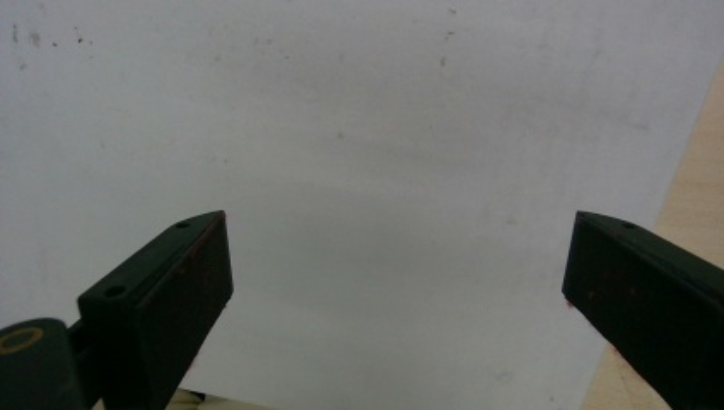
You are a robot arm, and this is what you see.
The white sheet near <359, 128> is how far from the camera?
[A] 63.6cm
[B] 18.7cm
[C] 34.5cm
B
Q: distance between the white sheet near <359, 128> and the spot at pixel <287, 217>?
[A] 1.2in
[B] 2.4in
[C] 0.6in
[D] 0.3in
B
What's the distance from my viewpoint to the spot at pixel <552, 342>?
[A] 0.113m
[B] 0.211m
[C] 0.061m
B
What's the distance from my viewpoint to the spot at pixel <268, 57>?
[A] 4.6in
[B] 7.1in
B
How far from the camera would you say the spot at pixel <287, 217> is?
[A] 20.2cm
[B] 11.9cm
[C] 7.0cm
A
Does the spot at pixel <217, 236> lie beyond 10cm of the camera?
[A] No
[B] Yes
A
